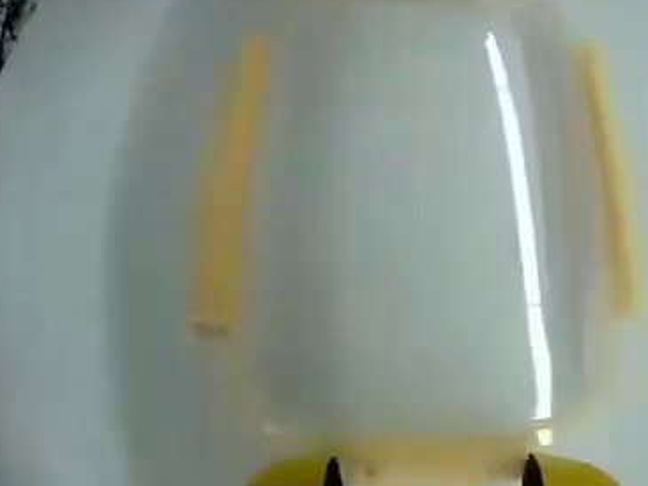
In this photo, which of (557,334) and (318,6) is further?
(318,6)

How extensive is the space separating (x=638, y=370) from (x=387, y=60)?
17.5 cm

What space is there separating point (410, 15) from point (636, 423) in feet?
0.717

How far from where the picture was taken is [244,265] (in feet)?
0.451

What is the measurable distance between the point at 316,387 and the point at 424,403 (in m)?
0.039

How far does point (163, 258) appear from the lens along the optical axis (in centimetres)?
14.3

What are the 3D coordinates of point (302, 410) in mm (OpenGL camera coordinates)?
(-10, -59, -124)

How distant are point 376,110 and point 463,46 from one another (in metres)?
0.056

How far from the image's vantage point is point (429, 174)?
13.6 cm

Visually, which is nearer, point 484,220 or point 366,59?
point 484,220

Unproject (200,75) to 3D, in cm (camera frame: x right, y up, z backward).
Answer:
(-6.4, 8.0, -16.1)

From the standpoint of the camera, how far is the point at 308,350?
0.420 ft

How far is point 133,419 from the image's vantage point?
0.131 m

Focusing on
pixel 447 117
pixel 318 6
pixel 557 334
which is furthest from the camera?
pixel 318 6

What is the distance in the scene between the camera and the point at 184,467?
125 millimetres

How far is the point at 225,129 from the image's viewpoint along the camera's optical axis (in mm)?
151

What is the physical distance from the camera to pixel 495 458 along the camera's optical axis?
0.111 m

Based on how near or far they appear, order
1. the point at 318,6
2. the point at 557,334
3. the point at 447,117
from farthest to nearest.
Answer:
the point at 318,6 → the point at 447,117 → the point at 557,334

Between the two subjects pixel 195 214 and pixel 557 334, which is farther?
pixel 195 214

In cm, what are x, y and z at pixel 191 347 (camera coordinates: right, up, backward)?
(-5.3, -3.7, -13.4)

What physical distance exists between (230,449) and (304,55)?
16.5cm

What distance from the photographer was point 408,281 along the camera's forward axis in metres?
0.129

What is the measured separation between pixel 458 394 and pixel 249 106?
0.142 m
